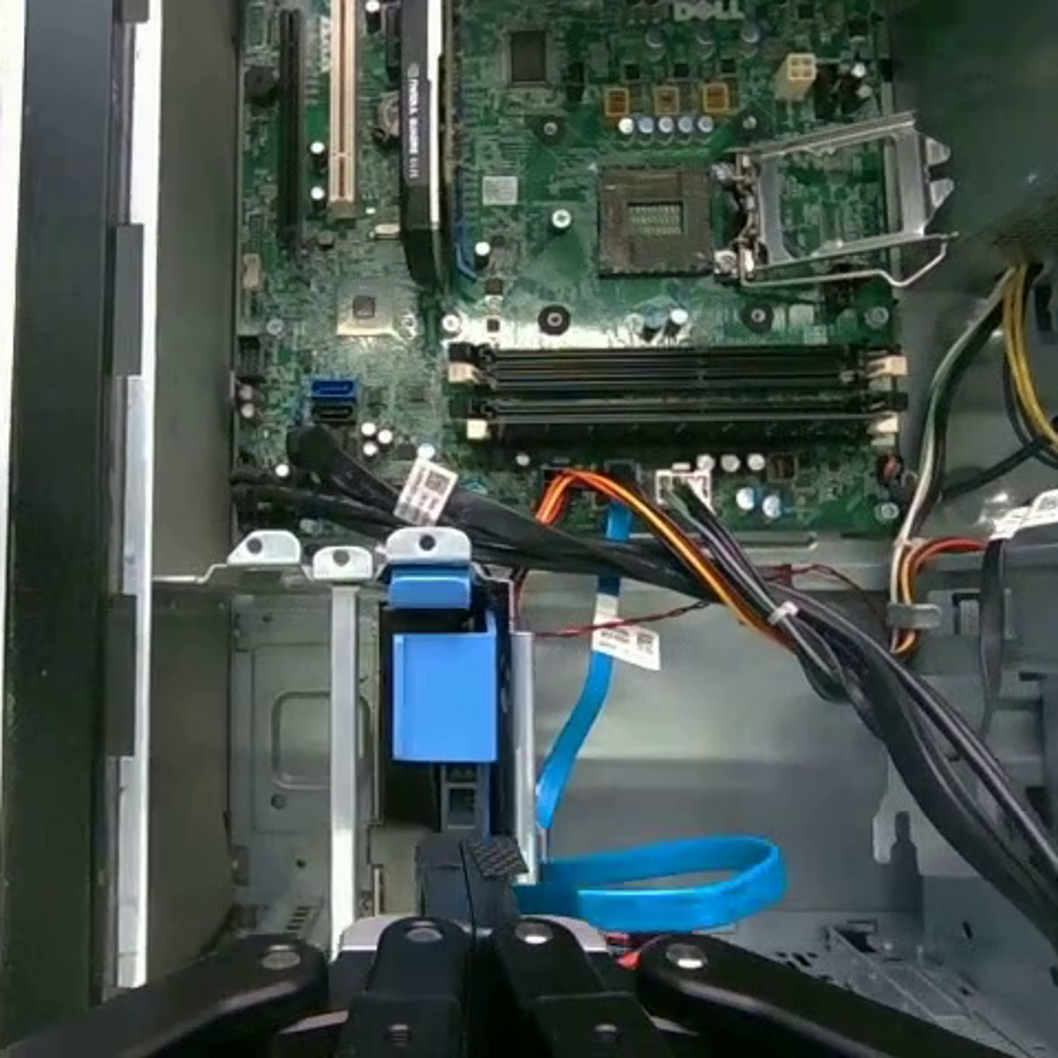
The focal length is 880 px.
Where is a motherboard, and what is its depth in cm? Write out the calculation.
Location: (556, 232)
Edge pixels: (242, 251), (896, 268)
Apparent size = sqrt((896 - 242)^2 + (268 - 251)^2) = 654 px
True size: about 24.2 cm
Distance = focal length * true size / apparent size = 880 * 24.2 / 654 = 32.6 cm
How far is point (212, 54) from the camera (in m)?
0.29
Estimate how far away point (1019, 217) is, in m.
0.27
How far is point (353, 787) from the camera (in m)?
0.18
